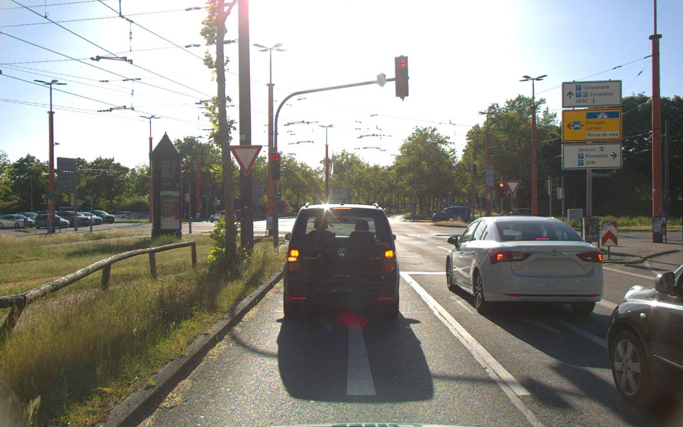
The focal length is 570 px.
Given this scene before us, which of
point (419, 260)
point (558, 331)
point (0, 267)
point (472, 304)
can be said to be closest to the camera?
point (558, 331)

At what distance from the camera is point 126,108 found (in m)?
21.5

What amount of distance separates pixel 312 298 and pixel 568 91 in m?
18.0

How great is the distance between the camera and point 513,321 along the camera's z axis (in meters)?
8.18

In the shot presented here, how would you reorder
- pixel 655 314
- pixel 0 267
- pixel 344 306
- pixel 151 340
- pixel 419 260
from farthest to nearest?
1. pixel 419 260
2. pixel 0 267
3. pixel 344 306
4. pixel 151 340
5. pixel 655 314

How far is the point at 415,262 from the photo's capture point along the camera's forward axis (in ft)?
59.0

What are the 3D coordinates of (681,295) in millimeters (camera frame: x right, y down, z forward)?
(2482, 606, 4261)

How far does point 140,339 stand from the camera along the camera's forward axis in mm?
5979

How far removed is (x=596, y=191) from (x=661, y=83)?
148 feet

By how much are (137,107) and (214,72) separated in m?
10.6

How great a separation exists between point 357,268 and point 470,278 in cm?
280

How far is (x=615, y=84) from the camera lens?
22.2 meters

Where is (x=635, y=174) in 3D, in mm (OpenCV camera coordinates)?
(32611, -3819, 64873)

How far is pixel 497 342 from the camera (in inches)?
271

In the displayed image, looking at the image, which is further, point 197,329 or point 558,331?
point 558,331

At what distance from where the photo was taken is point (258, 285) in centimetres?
1074

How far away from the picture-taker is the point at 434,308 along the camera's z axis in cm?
931

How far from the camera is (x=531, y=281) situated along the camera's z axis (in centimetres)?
812

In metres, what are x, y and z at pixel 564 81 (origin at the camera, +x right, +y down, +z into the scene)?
(8.51, -4.78, 22.47)

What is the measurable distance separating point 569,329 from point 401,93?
1057cm

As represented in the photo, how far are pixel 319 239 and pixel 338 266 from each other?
174 cm

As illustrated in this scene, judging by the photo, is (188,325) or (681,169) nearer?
(188,325)

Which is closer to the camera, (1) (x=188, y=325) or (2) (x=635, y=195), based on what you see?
(1) (x=188, y=325)
